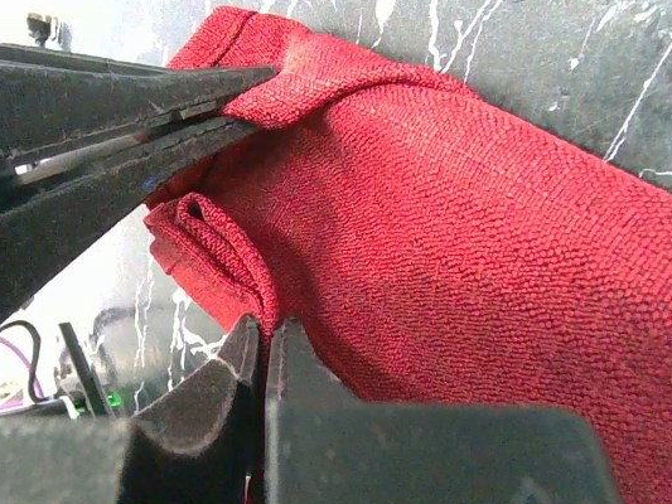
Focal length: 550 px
Prompt: need distance the spot at pixel 376,374 to the spot at pixel 368,335
Give it in centimetres.
Response: 1.0 cm.

Prompt: What distance is the spot at pixel 638,402 from the camera at?
1. 9.3 cm 2. 4.7 cm
Response: 1. 9.3 cm

Prompt: Checking: how far is the spot at pixel 189,114 from my camera right now?
1. 7.6 cm 2. 12.7 cm
Response: 2. 12.7 cm

Prompt: Distance from the spot at pixel 178,410 to the spot at pixel 638,402?
1. 7.5 cm 2. 4.2 cm 3. 13.3 cm 4. 2.4 cm
Response: 1. 7.5 cm

Prompt: whether the spot at pixel 178,410 is farther from the viewer than the spot at pixel 376,374
1. Yes 2. No
Response: 2. No

Prompt: Tell me how far into the scene the spot at pixel 373,194 sits, measured from the camera.
1. 24.2 cm 2. 12.8 cm 3. 3.6 cm 4. 6.7 cm
Response: 2. 12.8 cm

